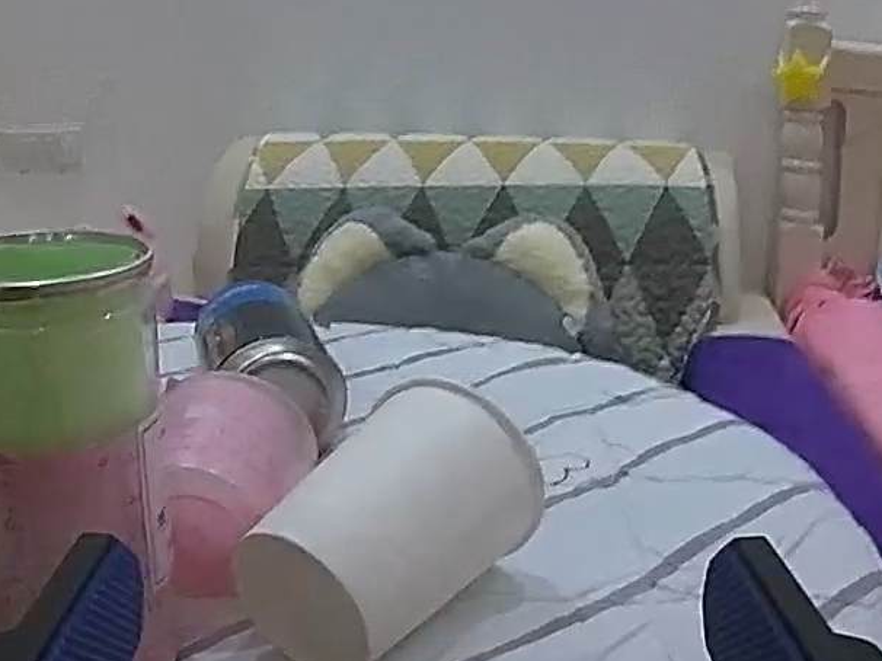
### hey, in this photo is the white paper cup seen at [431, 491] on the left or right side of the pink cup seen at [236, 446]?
Right.

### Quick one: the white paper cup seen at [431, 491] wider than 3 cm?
Yes.

